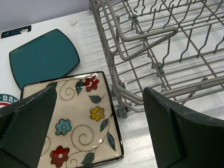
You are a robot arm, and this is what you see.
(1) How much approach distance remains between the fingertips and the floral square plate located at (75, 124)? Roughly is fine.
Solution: Approx. 50 mm.
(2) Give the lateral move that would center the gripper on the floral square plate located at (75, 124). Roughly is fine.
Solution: Left by 58 mm.
